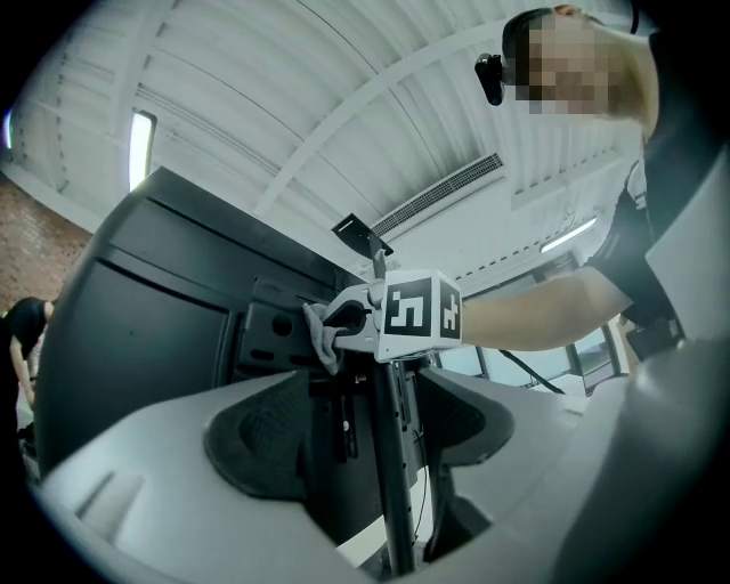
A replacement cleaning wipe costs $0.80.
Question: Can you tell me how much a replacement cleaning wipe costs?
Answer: A replacement cleaning wipe costs $0.80.

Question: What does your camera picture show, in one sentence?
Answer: It shows a person using a marked white gripper to hold a grey cloth against the back of a large dark panel on a stand.

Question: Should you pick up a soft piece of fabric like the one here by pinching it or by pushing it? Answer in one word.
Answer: Pinching

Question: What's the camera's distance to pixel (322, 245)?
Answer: 7.1ft.

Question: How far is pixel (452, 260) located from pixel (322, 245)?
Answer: 7.1ft.

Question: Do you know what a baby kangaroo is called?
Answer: A baby kangaroo is called a joey.

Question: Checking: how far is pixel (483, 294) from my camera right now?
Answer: 11.1ft.

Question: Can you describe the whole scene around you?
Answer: I see a person in a dark top reaching out with a white gripper that has black-and-white square markers and holds a grey cloth. The gripper is beside a large dark panel with a bracket and a pole. Above are a white ceiling, bright strip lights and a long vent, and another person is partly visible at the left edge.

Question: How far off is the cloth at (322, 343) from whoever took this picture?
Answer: 0.8ft.

